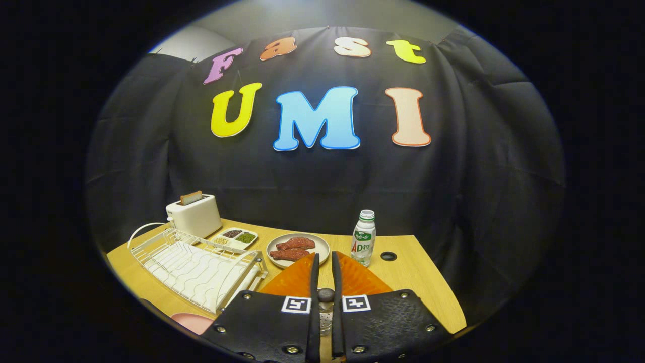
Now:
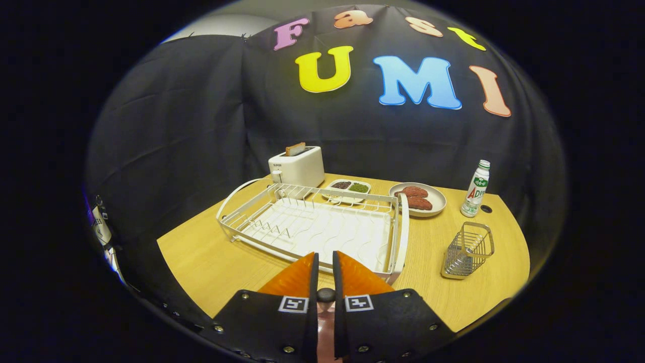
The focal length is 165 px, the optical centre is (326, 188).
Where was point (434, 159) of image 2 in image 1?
[327, 205]
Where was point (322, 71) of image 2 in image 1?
[229, 113]
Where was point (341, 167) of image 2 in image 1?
[239, 214]
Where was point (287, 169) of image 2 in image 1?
[177, 217]
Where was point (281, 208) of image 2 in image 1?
[176, 252]
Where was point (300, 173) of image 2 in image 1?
[188, 222]
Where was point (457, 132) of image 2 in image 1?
[355, 174]
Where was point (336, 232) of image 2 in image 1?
[208, 279]
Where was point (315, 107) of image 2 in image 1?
[219, 152]
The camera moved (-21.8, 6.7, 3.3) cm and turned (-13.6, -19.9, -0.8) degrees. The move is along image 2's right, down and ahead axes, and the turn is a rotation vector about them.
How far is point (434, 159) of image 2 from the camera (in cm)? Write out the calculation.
Match in image 1: (327, 205)
Lens distortion: too large to triangulate
Depth ≈ 56.7 cm
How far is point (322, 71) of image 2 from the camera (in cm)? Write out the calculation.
Match in image 1: (229, 113)
Lens distortion: too large to triangulate
Depth ≈ 58.7 cm
